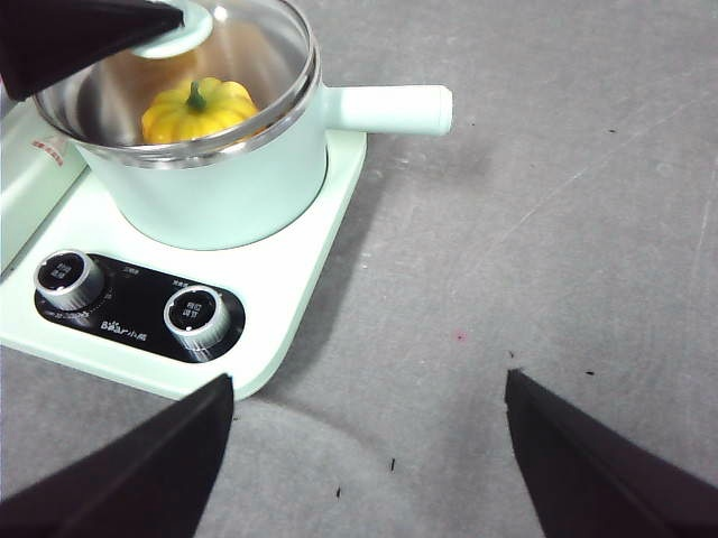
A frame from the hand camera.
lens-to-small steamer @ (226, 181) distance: 11.2 in
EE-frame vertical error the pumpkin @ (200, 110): Up: 1.9 in
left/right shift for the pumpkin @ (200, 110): Left: 4.3 in
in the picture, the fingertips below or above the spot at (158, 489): Above
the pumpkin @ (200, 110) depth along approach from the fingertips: 9.5 in
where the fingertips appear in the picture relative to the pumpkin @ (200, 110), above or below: Below
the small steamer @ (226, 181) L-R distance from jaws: Left: 3.2 in
